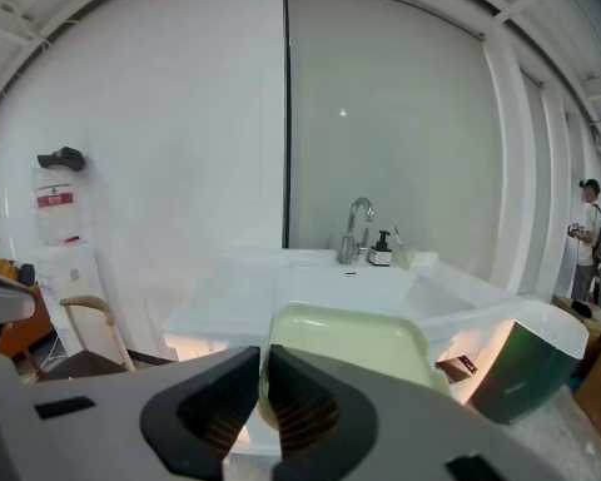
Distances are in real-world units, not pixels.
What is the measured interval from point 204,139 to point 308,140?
469mm

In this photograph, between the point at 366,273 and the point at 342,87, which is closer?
the point at 366,273

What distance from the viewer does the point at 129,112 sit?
23.66 inches

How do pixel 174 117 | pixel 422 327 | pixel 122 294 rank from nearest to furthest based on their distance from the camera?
pixel 422 327
pixel 174 117
pixel 122 294

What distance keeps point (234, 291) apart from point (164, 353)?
0.87m

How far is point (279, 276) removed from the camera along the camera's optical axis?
64.4 centimetres

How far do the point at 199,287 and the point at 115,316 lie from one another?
0.93 metres

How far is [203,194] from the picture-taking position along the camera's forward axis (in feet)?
2.34

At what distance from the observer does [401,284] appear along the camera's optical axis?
73.3 cm

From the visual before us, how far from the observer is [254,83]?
658mm

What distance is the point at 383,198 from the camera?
945 millimetres

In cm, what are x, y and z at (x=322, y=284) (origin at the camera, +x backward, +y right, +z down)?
(-68.9, 8.3, 16.3)

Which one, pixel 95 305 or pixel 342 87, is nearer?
pixel 95 305

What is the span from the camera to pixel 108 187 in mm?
646

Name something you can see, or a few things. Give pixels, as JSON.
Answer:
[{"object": "green dish", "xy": [351, 340]}]

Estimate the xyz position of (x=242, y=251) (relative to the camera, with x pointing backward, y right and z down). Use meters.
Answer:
(-0.753, -0.240, 0.043)

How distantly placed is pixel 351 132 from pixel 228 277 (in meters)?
0.87

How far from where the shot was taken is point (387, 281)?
2.388ft
